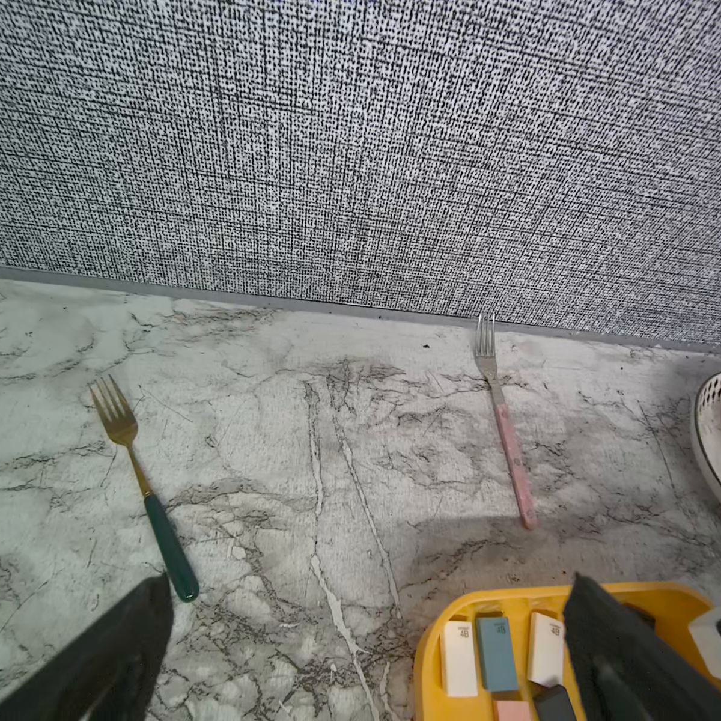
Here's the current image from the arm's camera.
Query: If the gripper moved sideways into the blue eraser seen at <497, 657>, which side of the gripper, left or right, would lead into the contact, as the camera sees it?
Result: right
Query: If the white eraser seen at <545, 662> is struck on the side facing away from the green-handled fork seen at <116, 414>, which way does it get knocked from the camera's view, right or left?
Result: left
Query: If you cut the photo vertically between the green-handled fork seen at <116, 414> and the pink-handled fork seen at <485, 331>, would the pink-handled fork seen at <485, 331> be on the left-hand piece?
Result: no
Query: Is it correct to say that the pink-handled fork seen at <485, 331> sits nearer to the camera than the white eraser seen at <545, 662>?
Result: no
Query: The white eraser seen at <545, 662> would vanish from the frame earliest under a pan in which direction, left or right?
Result: left
Query: Imagine walking toward the camera from a point far beyond both objects along its line of sight. Which would you reach second, the white eraser seen at <545, 662> or the pink-handled fork seen at <485, 331>?
Result: the white eraser
